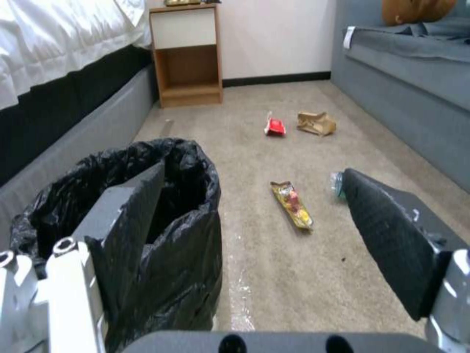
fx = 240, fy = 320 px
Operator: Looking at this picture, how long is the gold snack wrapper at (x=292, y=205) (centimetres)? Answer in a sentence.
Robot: The span of the gold snack wrapper at (x=292, y=205) along its longest direction is 18.4 cm.
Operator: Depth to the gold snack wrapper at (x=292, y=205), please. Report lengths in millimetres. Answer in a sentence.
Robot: The distance from the camera to the gold snack wrapper at (x=292, y=205) is 736 mm.
